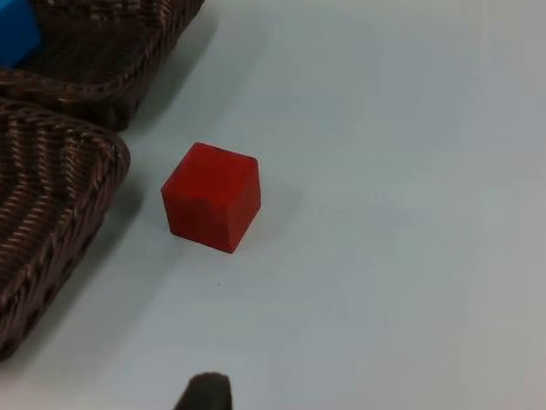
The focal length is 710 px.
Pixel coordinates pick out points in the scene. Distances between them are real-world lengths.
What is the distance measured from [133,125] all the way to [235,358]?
0.767 feet

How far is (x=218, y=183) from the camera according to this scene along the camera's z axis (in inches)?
18.32

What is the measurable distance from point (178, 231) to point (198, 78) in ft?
0.578

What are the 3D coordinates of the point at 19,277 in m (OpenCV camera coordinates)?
(-0.143, 0.041, 0.400)

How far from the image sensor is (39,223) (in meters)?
0.493

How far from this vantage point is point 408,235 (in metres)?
0.492

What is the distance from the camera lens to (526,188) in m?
0.518

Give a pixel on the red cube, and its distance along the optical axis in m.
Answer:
(213,196), 0.459 m

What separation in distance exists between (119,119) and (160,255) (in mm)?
126

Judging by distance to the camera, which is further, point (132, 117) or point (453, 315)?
point (132, 117)

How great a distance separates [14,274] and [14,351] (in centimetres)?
5.4

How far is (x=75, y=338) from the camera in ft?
1.466

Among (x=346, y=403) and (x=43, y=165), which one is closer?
(x=346, y=403)

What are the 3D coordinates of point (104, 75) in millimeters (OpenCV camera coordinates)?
(-141, -108, 596)

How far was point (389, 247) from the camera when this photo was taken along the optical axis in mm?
487

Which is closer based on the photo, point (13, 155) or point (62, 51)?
point (13, 155)

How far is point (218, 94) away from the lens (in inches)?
23.60

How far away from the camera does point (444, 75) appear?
0.606 meters
